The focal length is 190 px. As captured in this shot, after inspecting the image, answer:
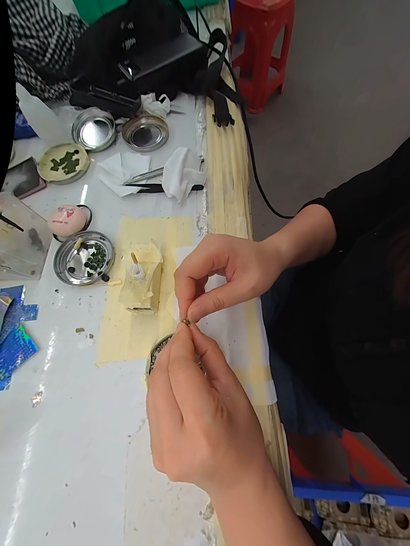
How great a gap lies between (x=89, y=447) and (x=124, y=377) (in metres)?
0.073

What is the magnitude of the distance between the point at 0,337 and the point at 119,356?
15.2 centimetres

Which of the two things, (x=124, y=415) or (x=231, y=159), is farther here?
(x=231, y=159)

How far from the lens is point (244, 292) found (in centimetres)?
17.0

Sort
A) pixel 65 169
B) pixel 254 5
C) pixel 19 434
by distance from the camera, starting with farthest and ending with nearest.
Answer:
pixel 254 5 → pixel 65 169 → pixel 19 434

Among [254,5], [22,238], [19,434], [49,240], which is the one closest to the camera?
[19,434]

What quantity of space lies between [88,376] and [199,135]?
40.0 centimetres

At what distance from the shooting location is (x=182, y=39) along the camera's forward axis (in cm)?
39.1

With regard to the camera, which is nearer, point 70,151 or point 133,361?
point 133,361

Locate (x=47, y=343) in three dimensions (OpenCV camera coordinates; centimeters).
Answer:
(-19.5, 8.7, 24.0)

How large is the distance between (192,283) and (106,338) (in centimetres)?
15.2

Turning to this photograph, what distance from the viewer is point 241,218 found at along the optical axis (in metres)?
0.282

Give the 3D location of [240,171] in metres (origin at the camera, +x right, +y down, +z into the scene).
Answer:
(0.055, -0.161, 0.305)

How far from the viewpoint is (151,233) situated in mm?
282

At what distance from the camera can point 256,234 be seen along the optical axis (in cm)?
118.9

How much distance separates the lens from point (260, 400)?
0.209 m

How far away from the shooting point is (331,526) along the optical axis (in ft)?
1.218

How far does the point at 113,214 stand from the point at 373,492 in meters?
0.676

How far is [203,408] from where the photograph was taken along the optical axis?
0.365 ft

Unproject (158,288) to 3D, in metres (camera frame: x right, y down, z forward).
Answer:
(-0.062, 0.021, 0.253)

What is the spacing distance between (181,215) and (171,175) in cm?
5.6

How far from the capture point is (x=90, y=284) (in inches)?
10.17

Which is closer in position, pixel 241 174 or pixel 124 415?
pixel 124 415
